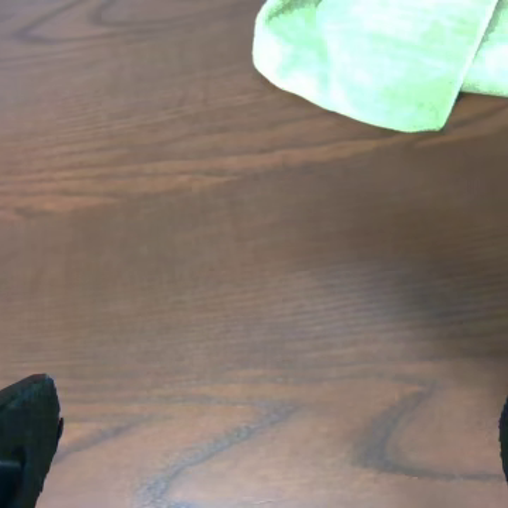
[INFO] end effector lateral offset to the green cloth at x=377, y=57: right 7.6 centimetres
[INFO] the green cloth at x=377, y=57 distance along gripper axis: 32.2 centimetres
